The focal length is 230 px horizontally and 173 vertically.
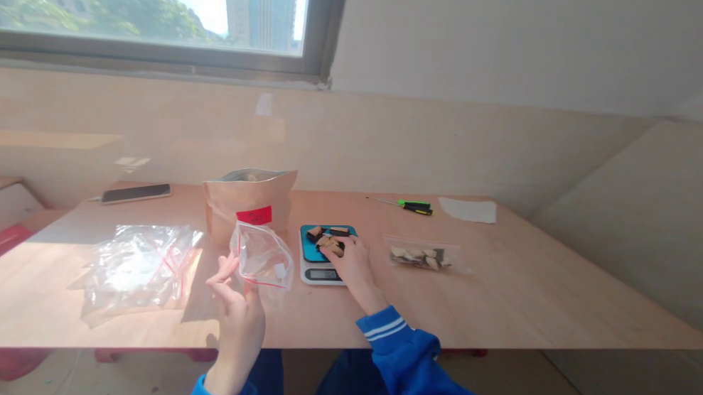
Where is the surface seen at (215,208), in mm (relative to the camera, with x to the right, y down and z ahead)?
(-242, 26, 361)

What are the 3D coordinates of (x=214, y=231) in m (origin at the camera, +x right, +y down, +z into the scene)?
(-0.270, 0.091, 0.401)

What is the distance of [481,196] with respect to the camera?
870mm

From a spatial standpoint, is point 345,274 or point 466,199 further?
point 466,199

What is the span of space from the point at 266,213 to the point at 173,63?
490 mm

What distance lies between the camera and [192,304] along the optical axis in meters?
0.32

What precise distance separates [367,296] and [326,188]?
1.571 ft

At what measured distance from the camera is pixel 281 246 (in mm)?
298

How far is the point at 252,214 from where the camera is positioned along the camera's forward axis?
0.39 m

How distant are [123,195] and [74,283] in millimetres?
331

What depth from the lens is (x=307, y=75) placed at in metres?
0.50

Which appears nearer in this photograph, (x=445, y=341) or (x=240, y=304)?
(x=240, y=304)

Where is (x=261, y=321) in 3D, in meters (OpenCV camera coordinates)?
(-0.100, 0.184, 0.240)

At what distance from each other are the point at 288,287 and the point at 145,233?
343 mm

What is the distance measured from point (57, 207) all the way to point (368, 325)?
1.00 meters

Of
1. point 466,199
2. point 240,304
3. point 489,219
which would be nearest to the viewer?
point 240,304

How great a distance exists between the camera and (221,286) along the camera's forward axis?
0.23 meters

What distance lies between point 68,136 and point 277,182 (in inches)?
35.11

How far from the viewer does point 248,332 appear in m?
0.22

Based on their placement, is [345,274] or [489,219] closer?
[345,274]

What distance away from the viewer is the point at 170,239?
37.8 cm

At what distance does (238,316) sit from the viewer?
226mm

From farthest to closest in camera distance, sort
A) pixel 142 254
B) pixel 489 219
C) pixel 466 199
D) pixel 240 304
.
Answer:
pixel 466 199 → pixel 489 219 → pixel 142 254 → pixel 240 304
